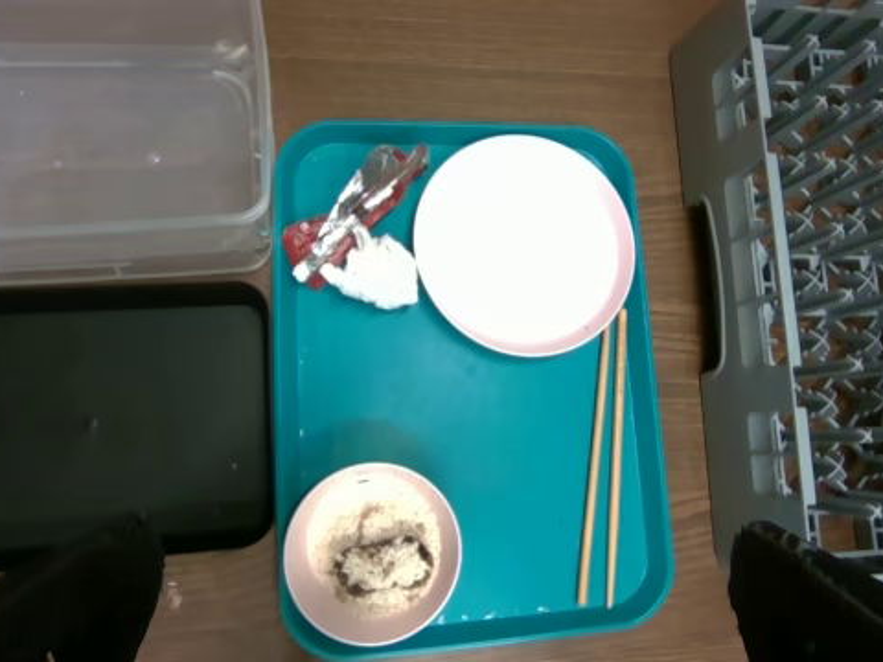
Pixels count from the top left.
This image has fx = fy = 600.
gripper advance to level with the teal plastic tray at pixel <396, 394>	33 cm
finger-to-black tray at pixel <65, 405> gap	44 cm
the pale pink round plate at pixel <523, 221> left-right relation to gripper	right
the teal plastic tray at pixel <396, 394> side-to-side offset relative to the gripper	4 cm left
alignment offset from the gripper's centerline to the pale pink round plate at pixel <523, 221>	6 cm right; 7 cm down
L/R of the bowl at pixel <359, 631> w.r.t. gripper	left
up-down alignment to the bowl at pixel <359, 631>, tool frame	29 cm down
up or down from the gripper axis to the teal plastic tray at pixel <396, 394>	down
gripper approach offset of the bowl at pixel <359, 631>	20 cm
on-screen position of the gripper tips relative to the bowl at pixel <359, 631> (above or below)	above
